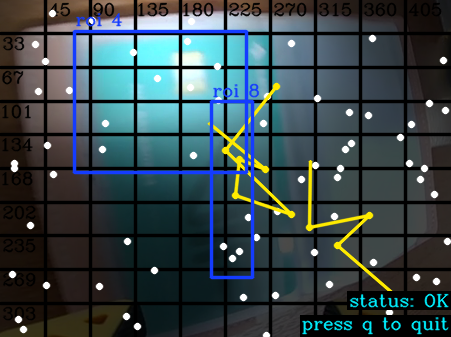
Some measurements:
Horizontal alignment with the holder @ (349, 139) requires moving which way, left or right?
right

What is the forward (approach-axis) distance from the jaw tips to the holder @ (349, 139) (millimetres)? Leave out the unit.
58

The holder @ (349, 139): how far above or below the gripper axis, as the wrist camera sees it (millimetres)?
up 19

